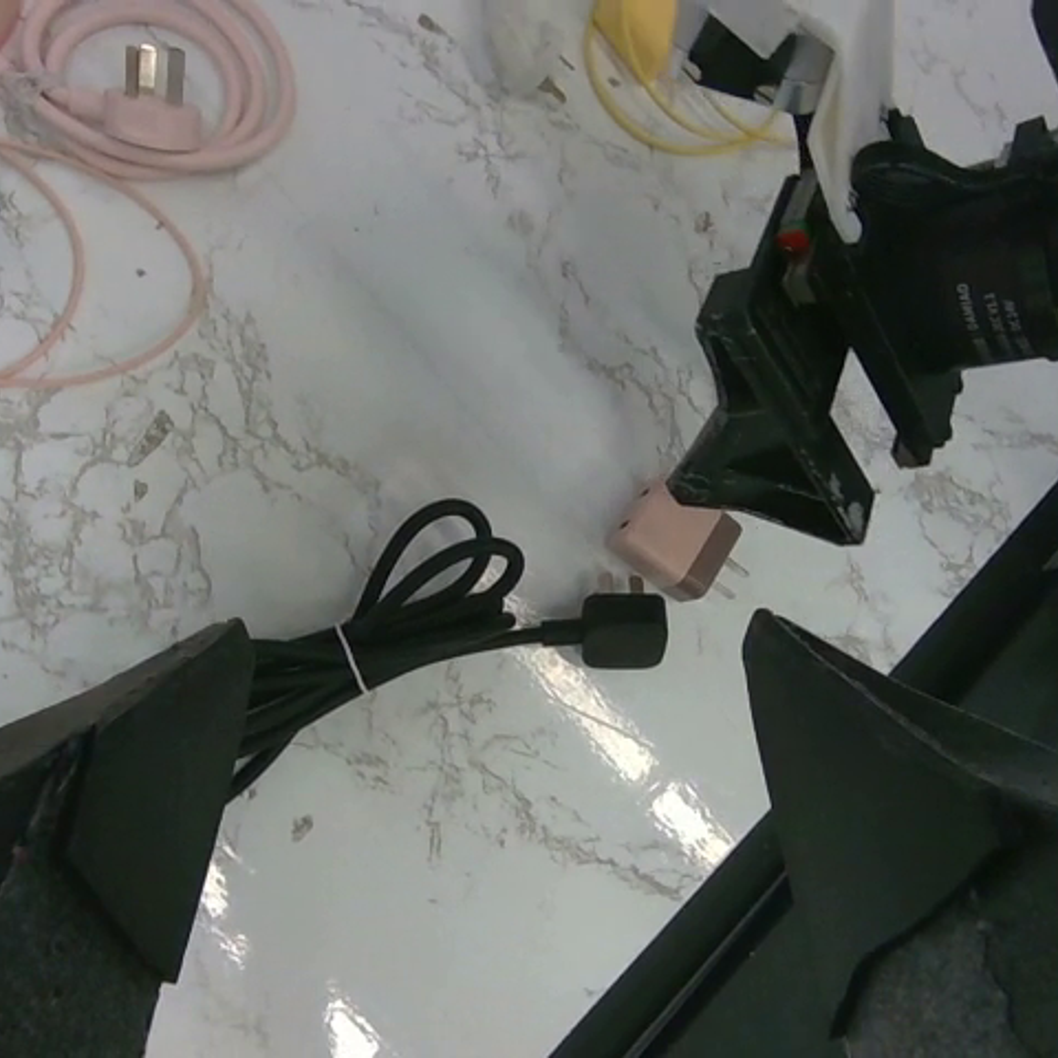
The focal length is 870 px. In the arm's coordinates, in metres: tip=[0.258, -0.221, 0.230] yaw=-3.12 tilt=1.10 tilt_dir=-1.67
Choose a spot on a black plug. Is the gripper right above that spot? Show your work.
Black plug: pixel (627, 622)
Where the gripper would land: (387, 681)
Error right in the picture ≈ 0.096 m
Error up in the picture ≈ 0.023 m
Picture right, in the arm's axes = (cos(yaw), sin(yaw)) = (cos(-3.12), sin(-3.12)) = (-1.000, -0.022)
Picture up, in the arm's axes = (-sin(yaw), cos(yaw)) = (0.022, -1.000)
Move = error right · picture right + error up · picture up = 0.096 · (-1.000, -0.022) + 0.023 · (0.022, -1.000) = (-0.095, -0.025) m
Target = tip + move = (0.258, -0.221) + (-0.095, -0.025) = (0.163, -0.246) m
Length of the move = √((-0.095)² + (-0.025)²) = 0.098 m
Lined up (within 0.02 m)? 0.098 ≥ 0.02, so no
